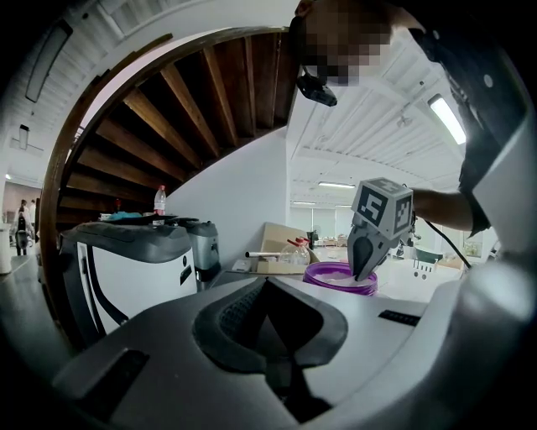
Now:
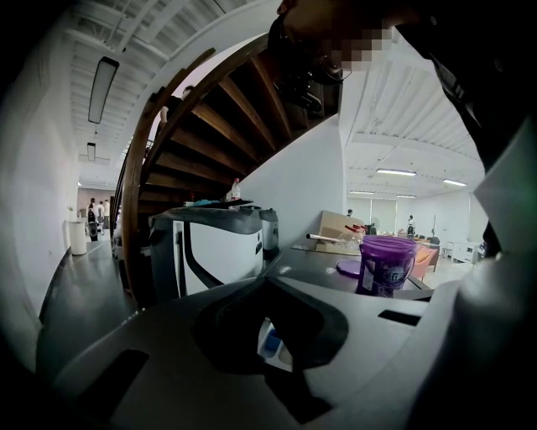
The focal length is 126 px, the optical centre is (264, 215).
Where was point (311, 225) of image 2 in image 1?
[254, 238]
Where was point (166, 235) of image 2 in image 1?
[73, 261]
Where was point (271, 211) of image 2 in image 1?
[208, 224]
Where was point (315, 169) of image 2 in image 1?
[259, 179]
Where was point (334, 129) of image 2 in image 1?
[281, 141]
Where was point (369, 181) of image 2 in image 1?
[311, 193]
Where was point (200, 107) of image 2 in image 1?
[134, 96]
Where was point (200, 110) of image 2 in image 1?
[134, 100]
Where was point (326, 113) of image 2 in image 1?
[275, 124]
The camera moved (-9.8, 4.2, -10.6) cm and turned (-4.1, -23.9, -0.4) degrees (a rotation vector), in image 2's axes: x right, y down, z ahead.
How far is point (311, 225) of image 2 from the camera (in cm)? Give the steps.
In image 1: (254, 238)
Lens distortion: small
With the camera's turn undone = (254, 238) rotated by (4.1, 23.9, 0.4) degrees = (308, 230)
Parallax in y = 230 - 225 = 5 px, too small to triangulate
Estimated depth ~ 159.0 cm
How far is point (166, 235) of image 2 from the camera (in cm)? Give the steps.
In image 1: (73, 261)
Lens distortion: too large to triangulate
Estimated depth ~ 54.7 cm
